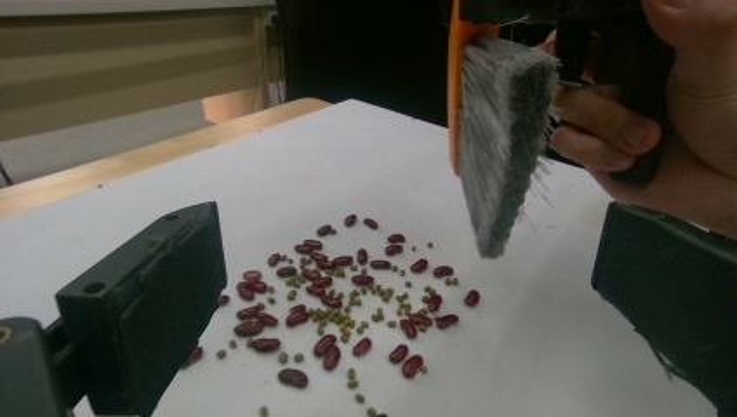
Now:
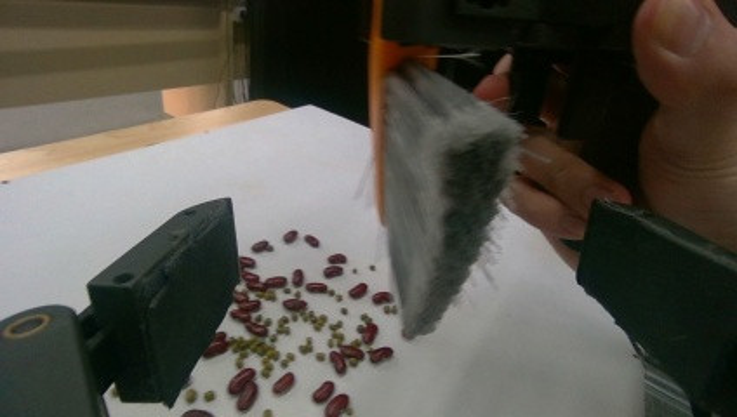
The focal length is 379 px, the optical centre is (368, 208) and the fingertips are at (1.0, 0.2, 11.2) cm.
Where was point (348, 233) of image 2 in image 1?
[403, 215]
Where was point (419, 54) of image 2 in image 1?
[487, 28]
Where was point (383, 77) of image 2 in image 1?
[460, 48]
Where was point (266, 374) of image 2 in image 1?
[345, 339]
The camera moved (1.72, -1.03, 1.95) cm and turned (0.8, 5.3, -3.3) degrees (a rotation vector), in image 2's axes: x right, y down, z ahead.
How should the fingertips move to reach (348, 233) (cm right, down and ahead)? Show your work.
Match in image 1: (403, 215)
Lens distortion: small
Corrected for the turn = (403, 215) rotated by (-0.8, -5.3, 3.3) degrees = (367, 221)
Shift in x = 367 - 348 = 19 px
Pixels from centre = 367 - 368 = -1 px
Depth = (focal length × move right - pixels from centre × move ahead) / shift = (379 × 1.72 - (-1) × 1.95) / 19 = (651.88 - (-1.95)) / 19 = 653.83 / 19 = 34.4 cm
Right of the camera = (x - centre x) × depth / focal length = (348 - 368) × 34.4 / 379 = -1.8 cm
Down from the camera = (y - centre y) × depth / focal length = (233 - 208) × 34.4 / 379 = 2.3 cm
From the fingertips = (right, down, depth) - fingertips = (-1.8, 2.3, 34.4) - (1.0, 0.2, 11.2) = (-2.8, 2.1, 23.2) cm
Would closing now pinch that exact spot? no
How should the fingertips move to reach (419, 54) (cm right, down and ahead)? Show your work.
Match in image 1: (487, 28)
Lens distortion: small
Corrected for the turn = (487, 28) rotated by (-0.8, -5.3, 3.3) degrees = (458, 45)
Shift in x = 458 - 419 = 39 px
Pixels from centre = 458 - 368 = 90 px
Depth = (focal length × move right - pixels from centre × move ahead) / shift = (379 × 1.72 - 90 × 1.95) / 39 = (651.88 - 175.5) / 39 = 476.38 / 39 = 12.2 cm
Right of the camera = (x - centre x) × depth / focal length = (419 - 368) × 12.2 / 379 = 1.6 cm
Down from the camera = (y - centre y) × depth / focal length = (54 - 208) × 12.2 / 379 = -5.0 cm
From the fingertips = (right, down, depth) - fingertips = (1.6, -5.0, 12.2) - (1.0, 0.2, 11.2) = (0.6, -5.2, 1.0) cm
Would closing now pinch that exact spot? no
